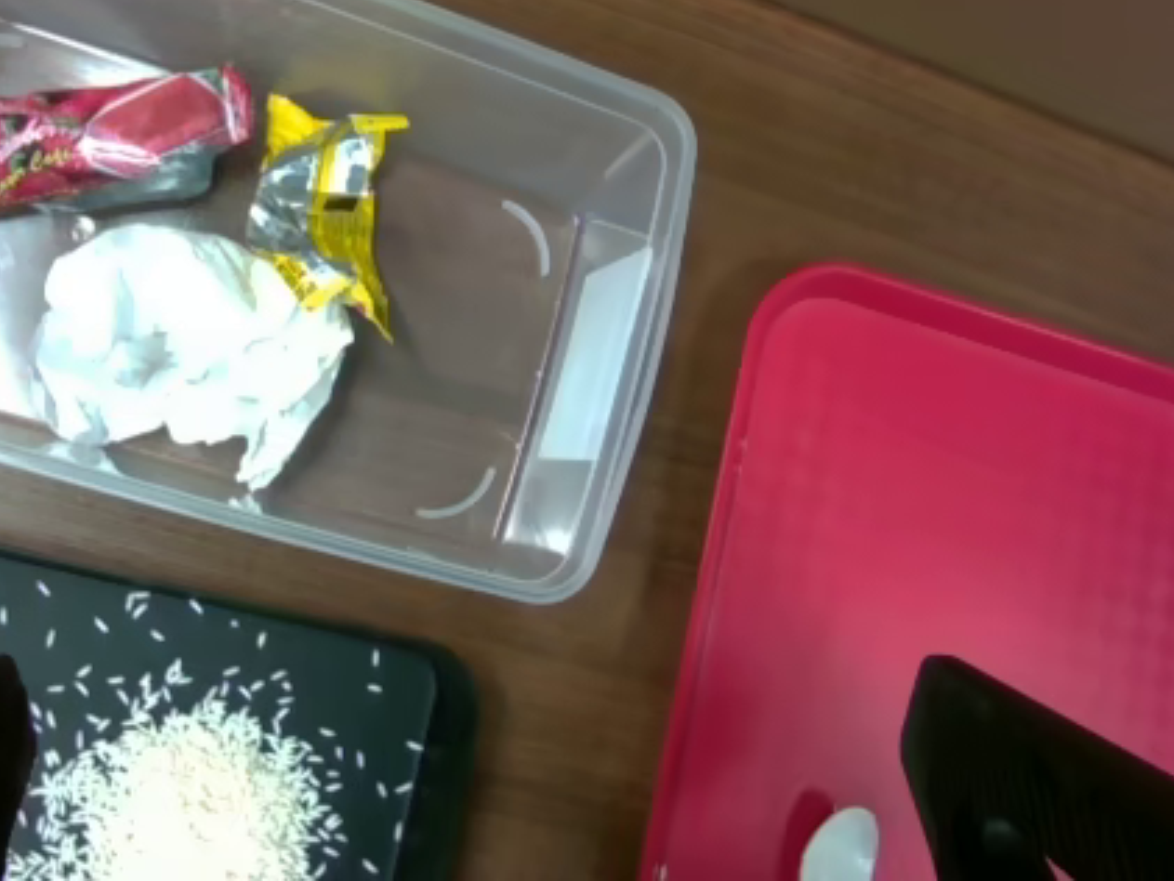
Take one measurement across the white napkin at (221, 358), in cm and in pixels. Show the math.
Real span ≈ 11.0 cm
Endpoints: (49, 312), (329, 388)
Span in pixels = sqrt((329 - 49)^2 + (388 - 312)^2) = 290 px
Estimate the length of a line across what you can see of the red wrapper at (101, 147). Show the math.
Real span ≈ 4.4 cm
Endpoints: (100, 87), (102, 201)
Span in pixels = sqrt((102 - 100)^2 + (201 - 87)^2) = 114 px
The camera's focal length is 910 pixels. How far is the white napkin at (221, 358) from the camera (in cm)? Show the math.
Distance = focal length * real span / span in pixels = 910 * 11.0 / 290 = 34.5 cm
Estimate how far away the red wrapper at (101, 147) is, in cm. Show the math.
Distance = focal length * real span / span in pixels = 910 * 4.4 / 114 = 35.1 cm
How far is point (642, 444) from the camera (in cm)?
40.9
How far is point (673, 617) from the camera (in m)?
0.401
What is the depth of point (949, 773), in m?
0.087
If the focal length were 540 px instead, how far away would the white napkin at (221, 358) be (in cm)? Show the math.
Distance = focal length * real span / span in pixels = 540 * 11.0 / 290 = 20.5 cm
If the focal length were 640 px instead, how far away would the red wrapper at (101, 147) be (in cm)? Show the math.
Distance = focal length * real span / span in pixels = 640 * 4.4 / 114 = 24.7 cm
